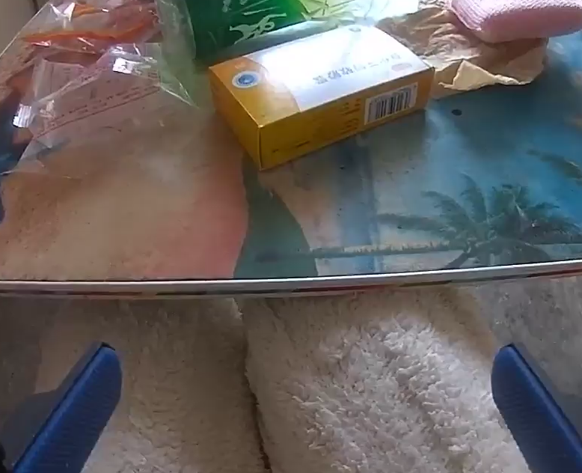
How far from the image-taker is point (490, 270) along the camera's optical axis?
20.4 cm

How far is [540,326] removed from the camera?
671mm

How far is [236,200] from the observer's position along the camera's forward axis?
0.238 metres

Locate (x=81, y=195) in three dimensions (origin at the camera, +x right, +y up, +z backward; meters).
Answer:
(-0.122, 0.023, -0.247)

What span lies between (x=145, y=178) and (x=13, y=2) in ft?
4.229

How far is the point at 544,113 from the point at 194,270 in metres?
0.249

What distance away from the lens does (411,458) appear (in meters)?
0.168

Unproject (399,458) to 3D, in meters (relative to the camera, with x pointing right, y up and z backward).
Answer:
(0.044, -0.091, -0.169)

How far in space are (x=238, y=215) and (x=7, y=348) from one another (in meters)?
0.712

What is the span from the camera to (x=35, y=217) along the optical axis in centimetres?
24.0

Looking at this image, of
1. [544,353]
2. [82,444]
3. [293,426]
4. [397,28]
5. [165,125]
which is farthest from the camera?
[544,353]

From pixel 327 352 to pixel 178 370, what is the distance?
0.080m

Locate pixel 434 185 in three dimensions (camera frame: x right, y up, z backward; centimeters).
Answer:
(7.7, 2.7, -23.7)

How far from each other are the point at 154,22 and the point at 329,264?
0.237 meters

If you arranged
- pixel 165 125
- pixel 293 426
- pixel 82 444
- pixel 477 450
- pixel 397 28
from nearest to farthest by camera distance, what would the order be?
pixel 82 444
pixel 477 450
pixel 293 426
pixel 165 125
pixel 397 28

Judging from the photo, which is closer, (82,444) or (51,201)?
(82,444)

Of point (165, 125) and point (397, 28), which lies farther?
point (397, 28)

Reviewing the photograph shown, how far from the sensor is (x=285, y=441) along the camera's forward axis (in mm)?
196

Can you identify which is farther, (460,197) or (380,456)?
(460,197)

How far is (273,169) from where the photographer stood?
0.821ft

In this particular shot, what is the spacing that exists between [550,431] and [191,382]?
0.183 metres

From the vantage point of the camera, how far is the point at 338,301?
213 millimetres

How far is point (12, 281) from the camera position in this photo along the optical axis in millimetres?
214
